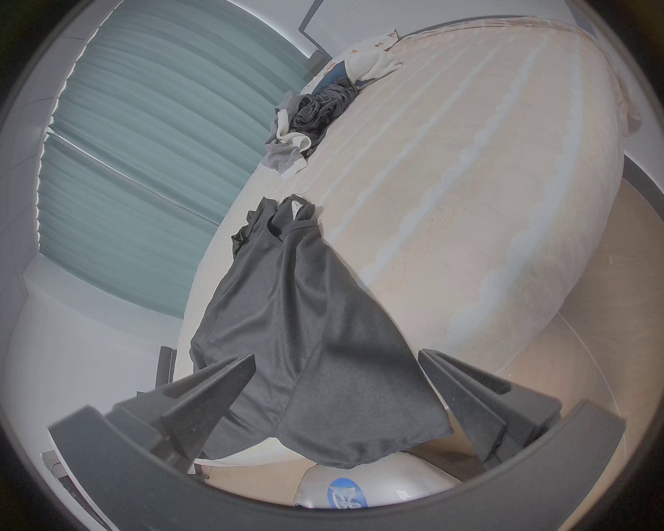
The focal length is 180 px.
For this image, determine the depth of the spot at (272, 192).
Options: 1606 mm | 865 mm | 466 mm
466 mm

For this image, determine the depth of the spot at (269, 372).
Options: 85 mm | 178 mm
178 mm

For this image, determine the depth of the spot at (284, 204).
Options: 567 mm | 83 mm | 298 mm | 157 mm
298 mm

For this image, determine the depth of the spot at (431, 127).
Options: 40 mm | 316 mm | 79 mm | 158 mm
158 mm

For this image, determine the depth of the spot at (276, 333).
Options: 103 mm | 186 mm | 57 mm | 337 mm
186 mm

For this image, determine the depth of the spot at (425, 412).
Options: 46 mm | 108 mm | 71 mm | 164 mm
71 mm

